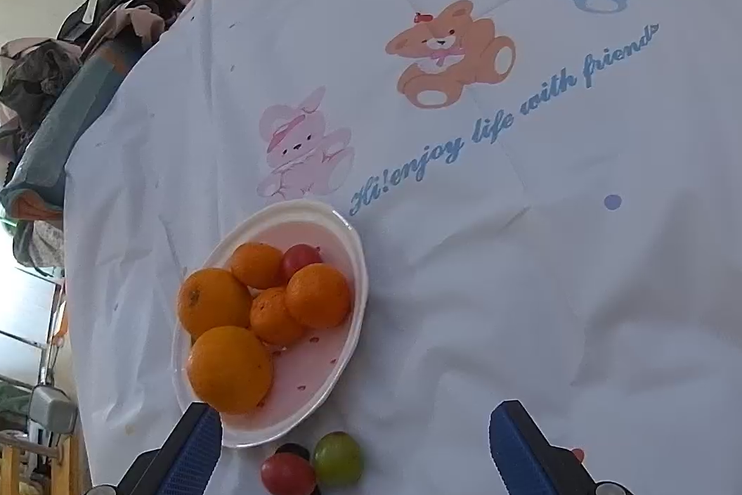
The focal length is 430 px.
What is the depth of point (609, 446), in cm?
16.8
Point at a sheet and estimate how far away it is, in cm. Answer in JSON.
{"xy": [636, 190], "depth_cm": 19.6}
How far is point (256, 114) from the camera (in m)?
0.461
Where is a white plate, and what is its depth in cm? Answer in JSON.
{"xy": [308, 371], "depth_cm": 30.2}
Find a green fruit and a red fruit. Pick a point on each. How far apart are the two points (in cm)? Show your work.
Green fruit: pixel (339, 463), depth ≈ 23.7 cm
Red fruit: pixel (288, 479), depth ≈ 23.5 cm
Offset across the image ≈ 3.1 cm
Depth offset = 23.7 − 23.5 = 0.2 cm
Straight-line distance = √(offset across the image² + depth offset²) = √(3.1² + 0.2²) = 3.1 cm
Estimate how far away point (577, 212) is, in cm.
21.7
